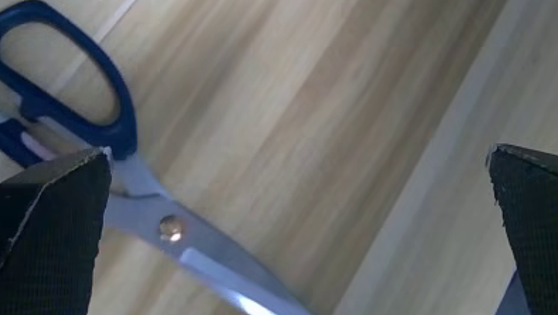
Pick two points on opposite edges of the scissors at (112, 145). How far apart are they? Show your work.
True size ≈ 15.4 cm
Opposite edges: (3, 10), (247, 314)
Apparent size = √((247 − 3)² + (314 − 10)²) = 390 px
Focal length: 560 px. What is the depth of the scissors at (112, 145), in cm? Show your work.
Depth = focal length × true size ÷ apparent size = 560 × 15.4 ÷ 390 = 22.1 cm
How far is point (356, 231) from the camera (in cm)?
21.7
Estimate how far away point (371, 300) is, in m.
0.210
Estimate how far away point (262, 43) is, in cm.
23.9
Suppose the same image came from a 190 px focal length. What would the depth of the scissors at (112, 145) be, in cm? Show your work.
Depth = focal length × true size ÷ apparent size = 190 × 15.4 ÷ 390 = 7.5 cm
